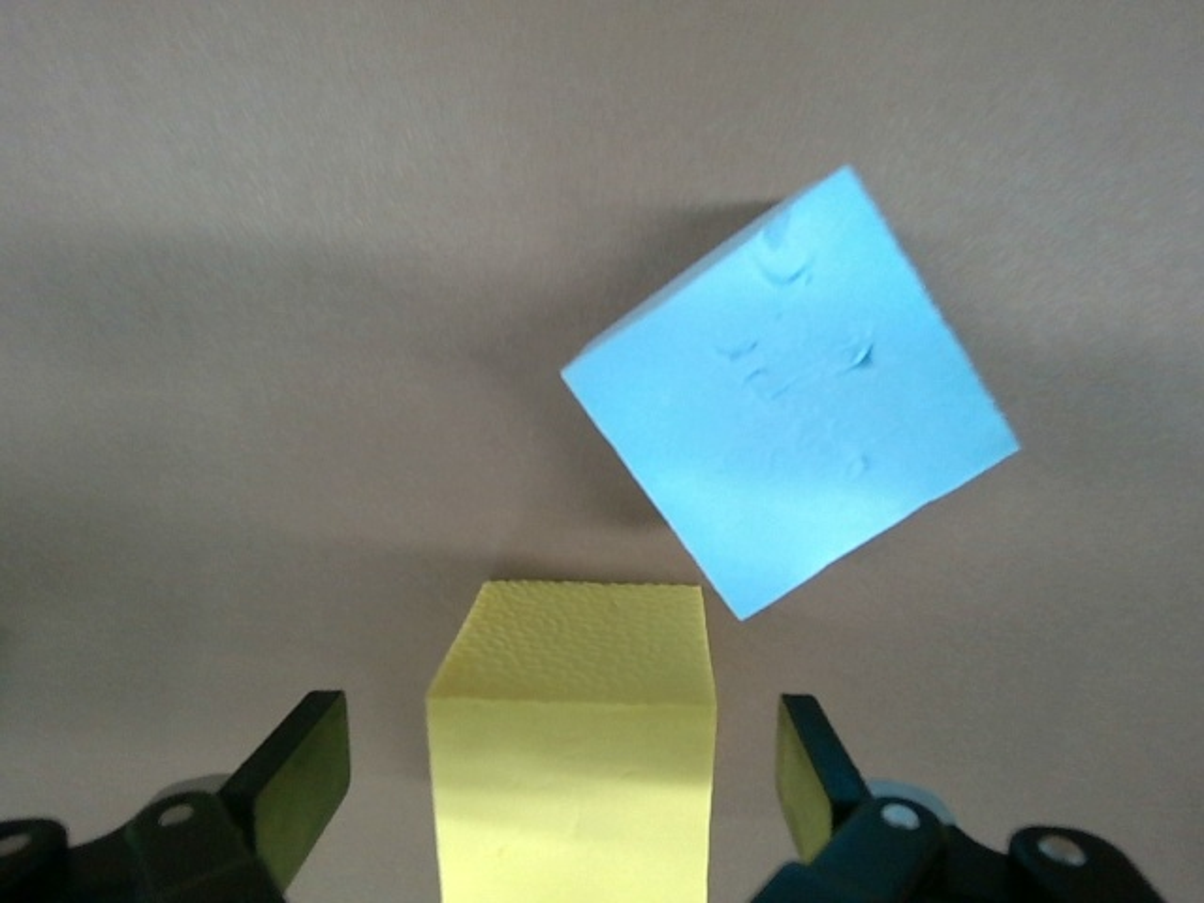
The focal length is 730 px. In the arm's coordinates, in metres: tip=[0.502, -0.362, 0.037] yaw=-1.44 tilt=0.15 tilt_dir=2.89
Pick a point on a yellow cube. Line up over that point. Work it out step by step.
Yellow cube: at (574, 744)
Where the gripper would land: (562, 735)
Offset right in the picture: about 0.004 m
Offset up in the picture: about 0.008 m
Picture right, in the arm's axes = (cos(yaw), sin(yaw)) = (cos(-1.44), sin(-1.44)) = (0.130, -0.991)
Picture up, in the arm's axes = (-sin(yaw), cos(yaw)) = (0.991, 0.130)
Move = offset right * picture right + offset up * picture up = 0.004 * (0.130, -0.991) + 0.008 * (0.991, 0.130) = (0.008, -0.003) m
Target = tip + move = (0.502, -0.362) + (0.008, -0.003) = (0.510, -0.365) m
Distance to move = sqrt(0.008^2 + (-0.003)^2) = 0.009 m
Lined up before the move (within 0.02 m)? 0.009 < 0.02, so yes
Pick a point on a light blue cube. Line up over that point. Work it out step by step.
Light blue cube: at (789, 414)
Where the gripper would land: (562, 735)
Offset right in the picture: about 0.045 m
Offset up in the picture: about 0.076 m
Picture right, in the arm's axes = (cos(yaw), sin(yaw)) = (cos(-1.44), sin(-1.44)) = (0.130, -0.991)
Picture up, in the arm's axes = (-sin(yaw), cos(yaw)) = (0.991, 0.130)
Move = offset right * picture right + offset up * picture up = 0.045 * (0.130, -0.991) + 0.076 * (0.991, 0.130) = (0.081, -0.035) m
Target = tip + move = (0.502, -0.362) + (0.081, -0.035) = (0.583, -0.397) m
Distance to move = sqrt(0.081^2 + (-0.035)^2) = 0.088 m
Lined up before the move (within 0.02 m)? 0.088 >= 0.02, so no
